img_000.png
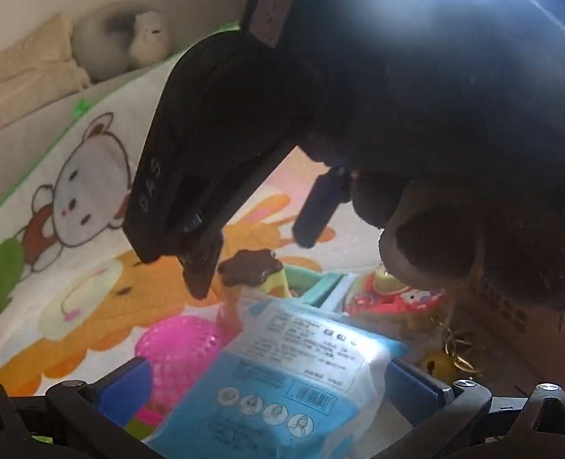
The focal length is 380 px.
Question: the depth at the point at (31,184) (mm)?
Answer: 575 mm

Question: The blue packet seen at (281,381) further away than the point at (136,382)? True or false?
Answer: true

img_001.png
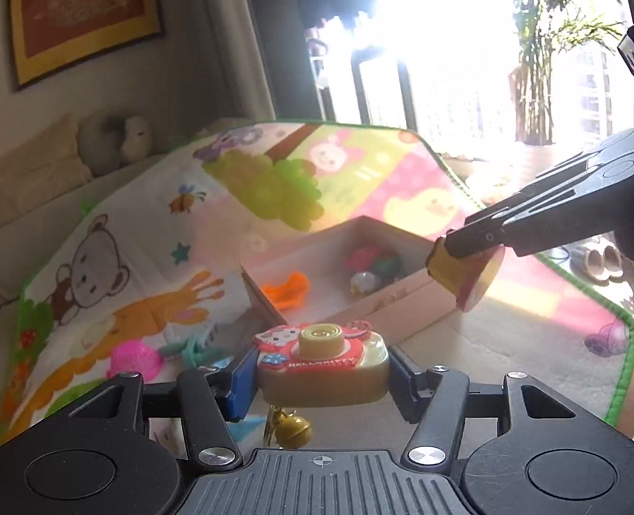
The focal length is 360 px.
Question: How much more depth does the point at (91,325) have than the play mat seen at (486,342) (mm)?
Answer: 247 mm

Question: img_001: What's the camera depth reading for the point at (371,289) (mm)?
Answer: 447 mm

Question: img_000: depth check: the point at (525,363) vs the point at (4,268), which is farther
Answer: the point at (4,268)

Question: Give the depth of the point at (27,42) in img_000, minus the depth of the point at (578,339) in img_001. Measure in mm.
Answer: 630 mm

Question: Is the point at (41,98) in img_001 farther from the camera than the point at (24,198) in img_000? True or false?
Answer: true

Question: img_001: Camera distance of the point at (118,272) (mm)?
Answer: 682 mm

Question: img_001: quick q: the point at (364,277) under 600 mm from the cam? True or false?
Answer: true

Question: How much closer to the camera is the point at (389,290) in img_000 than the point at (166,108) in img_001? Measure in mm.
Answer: 1104 mm

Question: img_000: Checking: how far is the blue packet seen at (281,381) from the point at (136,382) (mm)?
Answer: 57 mm

